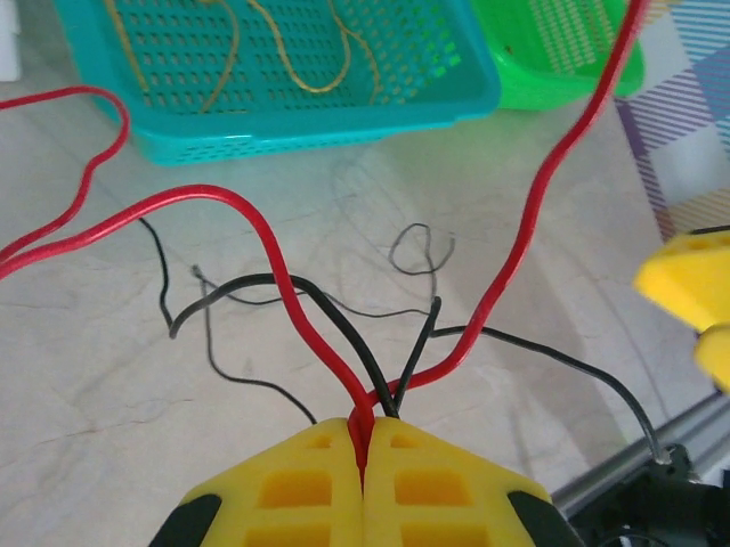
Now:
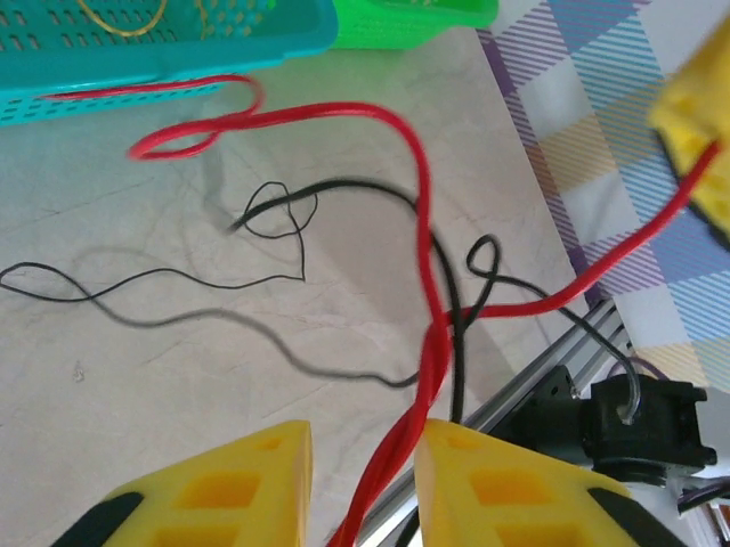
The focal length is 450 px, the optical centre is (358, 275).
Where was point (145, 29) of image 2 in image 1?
[329, 87]
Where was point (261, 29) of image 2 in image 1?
[429, 92]
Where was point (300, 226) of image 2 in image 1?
[435, 266]
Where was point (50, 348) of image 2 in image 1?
[231, 343]
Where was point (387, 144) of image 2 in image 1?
[517, 198]
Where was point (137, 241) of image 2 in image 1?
[303, 263]
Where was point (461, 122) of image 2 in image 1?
[590, 182]
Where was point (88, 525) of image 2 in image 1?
on the gripper
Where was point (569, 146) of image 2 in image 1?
[704, 214]
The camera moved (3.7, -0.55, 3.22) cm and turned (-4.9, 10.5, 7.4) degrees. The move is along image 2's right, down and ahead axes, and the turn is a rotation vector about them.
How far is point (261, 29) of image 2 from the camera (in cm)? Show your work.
Match in image 1: (429, 92)
Lens distortion: small
With the camera's turn undone = (429, 92) rotated by (4.9, -10.5, -7.4) degrees = (320, 44)
Shift in x = 320 - 261 = 59 px
Pixels from centre = 320 - 358 = -38 px
Depth = (focal length * move right - pixels from centre * move ahead) / shift = (450 * 3.7 - (-38) * 3.22) / 59 = (1665 - (-122.36)) / 59 = 1787.36 / 59 = 30.3 cm
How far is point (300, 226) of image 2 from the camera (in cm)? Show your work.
Match in image 1: (435, 266)
Lens distortion: small
With the camera's turn undone = (435, 266) rotated by (4.9, -10.5, -7.4) degrees = (348, 223)
Shift in x = 348 - 300 = 48 px
Pixels from centre = 348 - 358 = -10 px
Depth = (focal length * move right - pixels from centre * move ahead) / shift = (450 * 3.7 - (-10) * 3.22) / 48 = (1665 - (-32.2)) / 48 = 1697.2 / 48 = 35.4 cm
